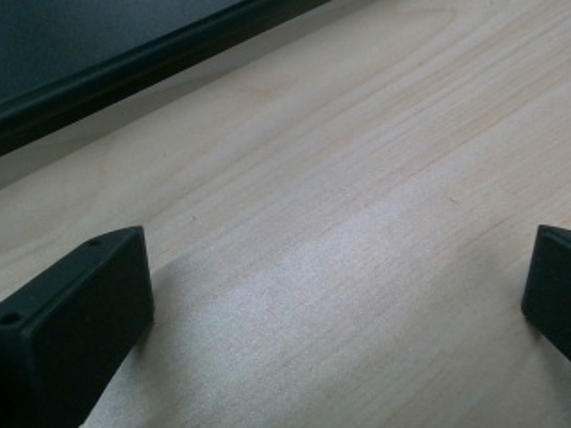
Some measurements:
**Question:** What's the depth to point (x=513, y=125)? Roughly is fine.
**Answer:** 14 cm.

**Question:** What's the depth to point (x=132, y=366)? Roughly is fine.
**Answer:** 10 cm.

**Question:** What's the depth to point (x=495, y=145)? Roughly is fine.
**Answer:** 14 cm.

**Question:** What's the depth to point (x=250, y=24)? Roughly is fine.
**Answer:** 16 cm.

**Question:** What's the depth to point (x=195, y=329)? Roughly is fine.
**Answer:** 12 cm.

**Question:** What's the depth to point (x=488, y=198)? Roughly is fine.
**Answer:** 13 cm.

